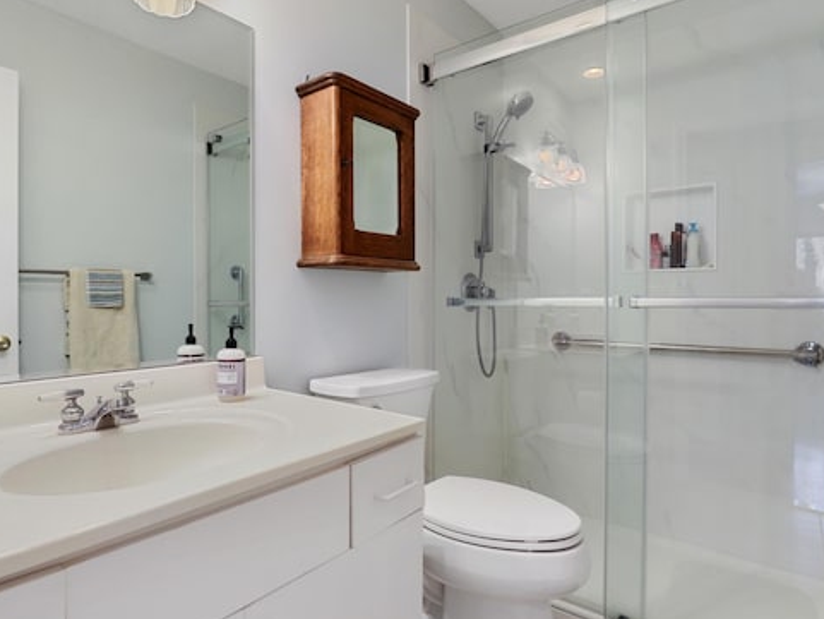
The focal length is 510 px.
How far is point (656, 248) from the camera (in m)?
1.96
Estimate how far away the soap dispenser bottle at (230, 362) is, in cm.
121.2
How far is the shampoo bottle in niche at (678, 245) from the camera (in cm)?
203.5
